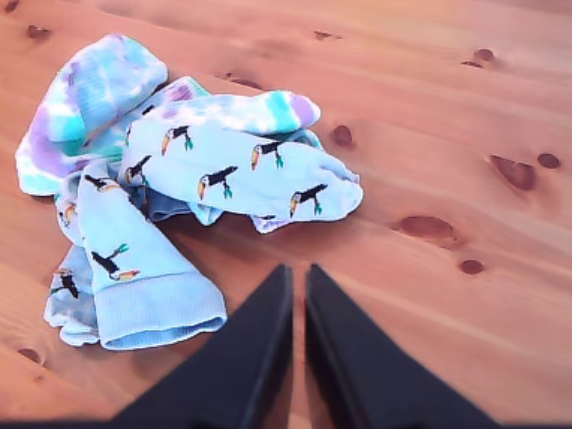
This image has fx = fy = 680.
**Question:** Is the width of the long light-blue bird sock at pixel (x=235, y=171) above 3 in?
**Answer:** No.

**Question:** how big is the long light-blue bird sock at pixel (x=235, y=171) lengthwise
Round it.
**Answer:** My estimate is 6 in.

**Question:** Give me the range from the camera to the long light-blue bird sock at pixel (x=235, y=171). Round it.
**Answer:** 17 in, roughly.

